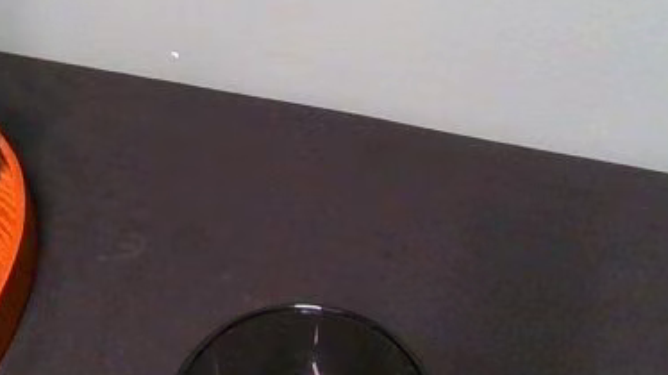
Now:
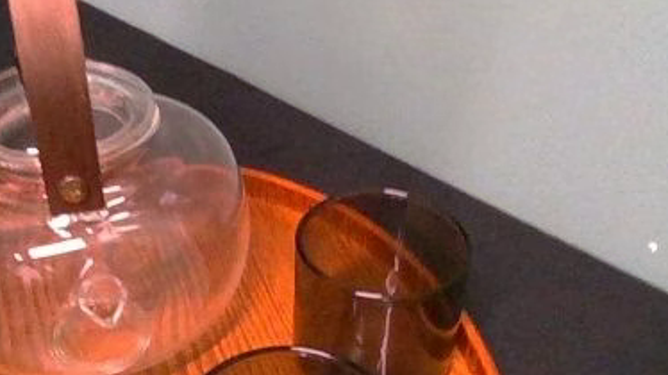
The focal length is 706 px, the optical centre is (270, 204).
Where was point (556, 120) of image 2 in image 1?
out of view
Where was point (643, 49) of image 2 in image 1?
out of view
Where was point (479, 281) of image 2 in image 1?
[37, 117]
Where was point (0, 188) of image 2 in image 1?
out of view
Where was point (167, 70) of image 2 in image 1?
out of view
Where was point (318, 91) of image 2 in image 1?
out of view
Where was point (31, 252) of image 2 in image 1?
out of view
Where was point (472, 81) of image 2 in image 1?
out of view
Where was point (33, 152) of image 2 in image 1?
out of view
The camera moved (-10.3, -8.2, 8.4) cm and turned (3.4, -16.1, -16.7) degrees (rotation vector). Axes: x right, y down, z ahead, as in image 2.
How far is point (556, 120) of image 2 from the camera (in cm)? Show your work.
Match in image 1: out of view, so can't triangulate
Depth by eye ≈ 35.9 cm
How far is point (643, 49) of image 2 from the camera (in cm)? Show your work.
Match in image 1: out of view, so can't triangulate
Depth by eye ≈ 31.3 cm
